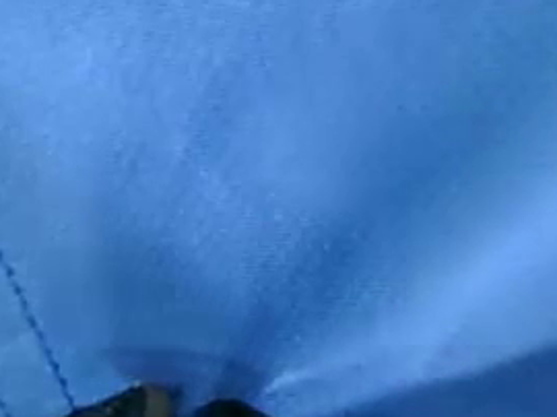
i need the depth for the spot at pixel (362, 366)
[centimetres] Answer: 13.4 centimetres.
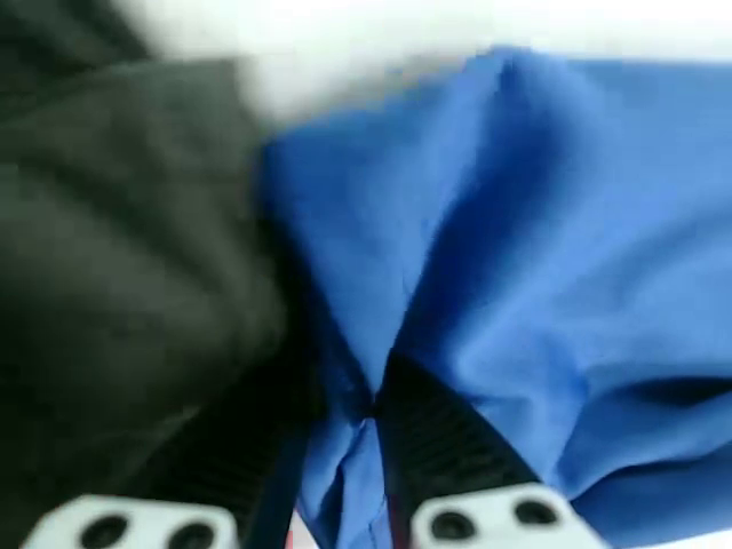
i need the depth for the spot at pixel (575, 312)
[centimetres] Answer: 13.6 centimetres.
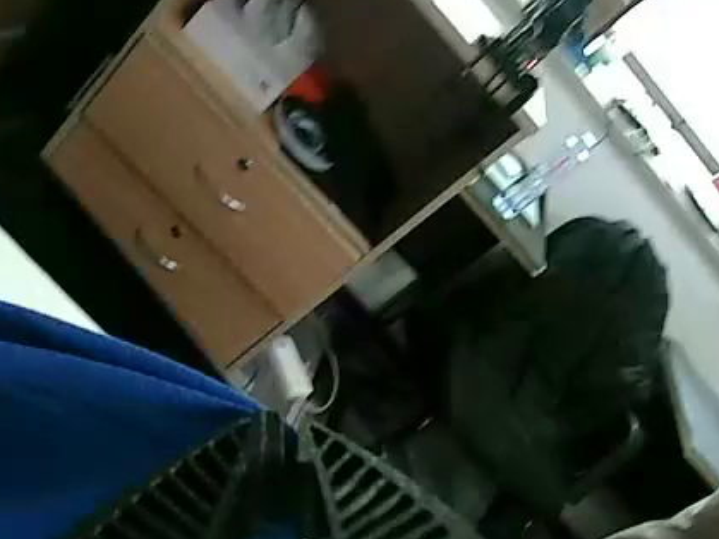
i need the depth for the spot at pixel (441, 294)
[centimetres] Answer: 231.7 centimetres.
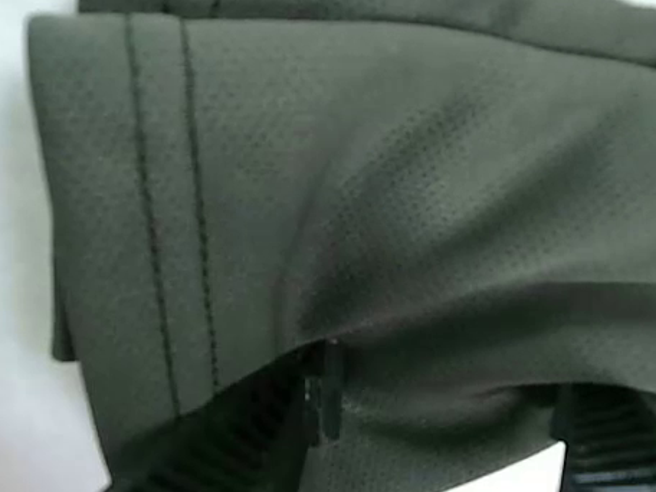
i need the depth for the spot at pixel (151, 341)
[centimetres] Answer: 10.6 centimetres.
